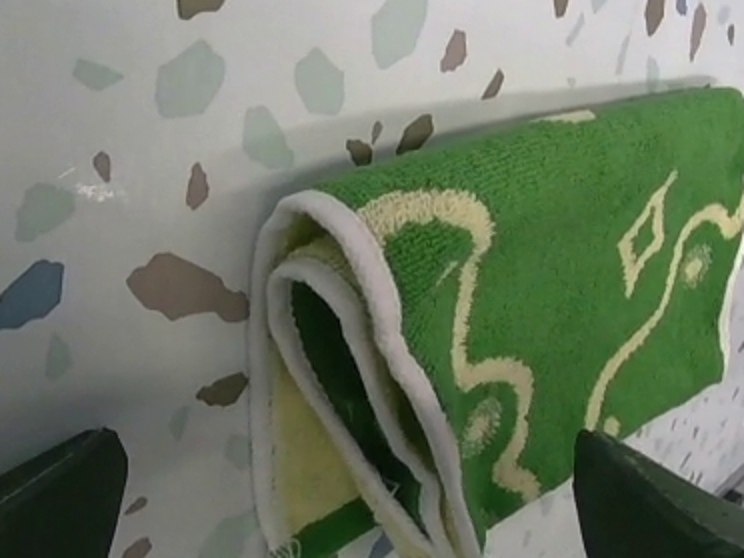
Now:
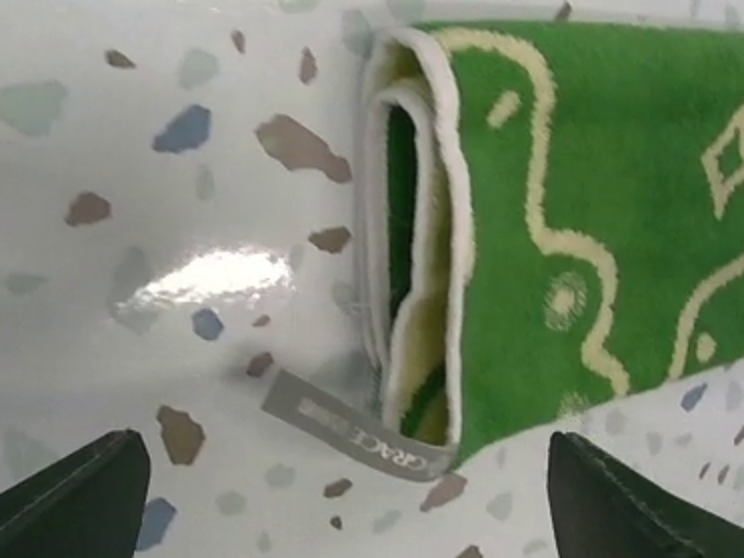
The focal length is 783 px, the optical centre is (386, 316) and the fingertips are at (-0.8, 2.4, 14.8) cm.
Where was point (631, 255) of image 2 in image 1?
[546, 360]
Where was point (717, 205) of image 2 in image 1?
[628, 285]
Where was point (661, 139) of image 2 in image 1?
[583, 239]
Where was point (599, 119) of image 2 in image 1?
[527, 241]
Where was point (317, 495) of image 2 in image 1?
out of view
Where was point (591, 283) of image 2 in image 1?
[506, 401]
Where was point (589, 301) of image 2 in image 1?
[503, 419]
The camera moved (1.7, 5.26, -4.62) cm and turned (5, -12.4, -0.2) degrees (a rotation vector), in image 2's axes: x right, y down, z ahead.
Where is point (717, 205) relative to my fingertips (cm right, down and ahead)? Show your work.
In image 1: (628, 285)
Lens distortion: small
Without the rotation = (628, 285) rotated by (-5, 12.4, 0.2) degrees = (831, 355)
Disparity in y = 355 - 205 = 150 px
Pixels from centre = 355 - 316 = 39 px
Depth = (focal length * move down - pixels from centre * move ahead) / disparity = (783 * 5.26 - 39 * (-4.62)) / 150 = (4118.58 - (-180.18)) / 150 = 4298.76 / 150 = 28.7 cm
Right of the camera = (x - centre x) * depth / focal length = (717 - 386) * 28.7 / 783 = 12.1 cm
Down from the camera = (y - centre y) * depth / focal length = (205 - 316) * 28.7 / 783 = -4.1 cm
Offset = (right, down, depth) - fingertips = (12.1, -4.1, 28.7) - (-0.8, 2.4, 14.8) = (12.9, -6.5, 13.9) cm
Between the fingers? no
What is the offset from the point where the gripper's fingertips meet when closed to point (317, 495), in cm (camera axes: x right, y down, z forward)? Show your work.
In image 1: out of view, so can't triangulate
Depth ~ 24.1 cm
Right of the camera = (x - centre x) * depth / focal length = (317 - 386) * 24.1 / 783 = -2.1 cm
Down from the camera = (y - centre y) * depth / focal length = (495 - 316) * 24.1 / 783 = 5.5 cm
Offset = (right, down, depth) - fingertips = (-2.1, 5.5, 24.1) - (-0.8, 2.4, 14.8) = (-1.3, 3.1, 9.3) cm
Between the fingers? no
